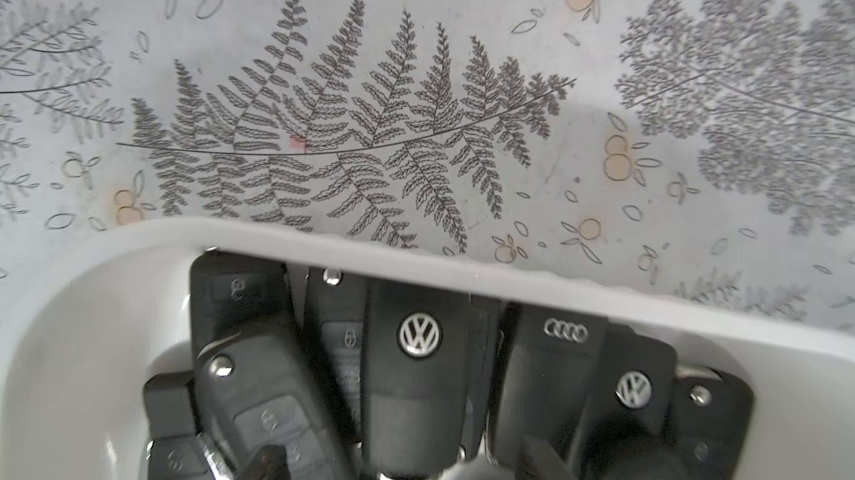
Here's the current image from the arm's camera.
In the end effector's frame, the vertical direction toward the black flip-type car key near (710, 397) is down.
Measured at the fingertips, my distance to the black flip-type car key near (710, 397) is 12.9 centimeters.
